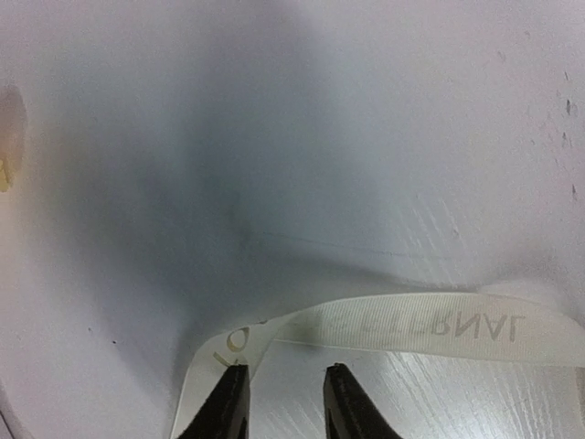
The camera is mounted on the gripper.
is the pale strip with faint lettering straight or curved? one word Curved
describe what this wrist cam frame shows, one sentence A cream ribbon with faint mirrored lettering lies in a bend across a scuffed, pale grey surface, with two dark gripper tips at the bottom edge.
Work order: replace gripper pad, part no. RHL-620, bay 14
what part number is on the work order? RHL-620
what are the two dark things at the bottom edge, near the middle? The gripper's fingertips
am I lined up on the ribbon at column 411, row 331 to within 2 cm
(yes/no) no
